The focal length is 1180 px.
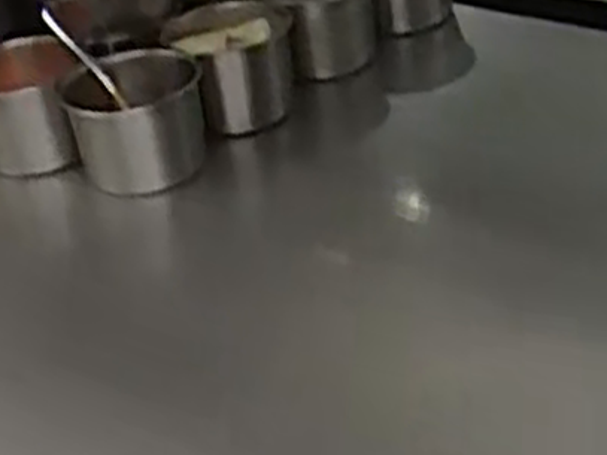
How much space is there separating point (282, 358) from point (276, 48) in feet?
1.068

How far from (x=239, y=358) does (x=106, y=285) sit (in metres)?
0.149

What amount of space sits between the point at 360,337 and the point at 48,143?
34.0cm

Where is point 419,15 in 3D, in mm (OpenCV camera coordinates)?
(122, -223, 1225)

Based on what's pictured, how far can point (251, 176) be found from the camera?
103.0cm

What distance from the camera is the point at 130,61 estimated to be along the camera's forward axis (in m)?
1.046

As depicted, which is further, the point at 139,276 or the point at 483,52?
the point at 483,52

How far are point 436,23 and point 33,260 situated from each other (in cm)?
48.2

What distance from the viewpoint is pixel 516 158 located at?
1031 millimetres

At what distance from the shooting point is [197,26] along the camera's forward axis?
107.9 cm

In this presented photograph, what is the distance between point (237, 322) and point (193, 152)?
17.0 cm

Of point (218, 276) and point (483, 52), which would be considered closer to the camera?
point (218, 276)

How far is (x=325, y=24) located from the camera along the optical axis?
1.097m

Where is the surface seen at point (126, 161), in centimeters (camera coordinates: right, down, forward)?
(-14.8, -5.5, 99.6)

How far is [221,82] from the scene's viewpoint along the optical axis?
40.54 inches

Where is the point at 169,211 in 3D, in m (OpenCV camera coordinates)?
(-0.113, -0.014, 1.004)

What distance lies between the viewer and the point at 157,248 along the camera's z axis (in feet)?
3.283

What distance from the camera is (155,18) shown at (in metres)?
1.093

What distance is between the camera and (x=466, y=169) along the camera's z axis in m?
1.056

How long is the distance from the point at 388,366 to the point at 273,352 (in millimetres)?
90
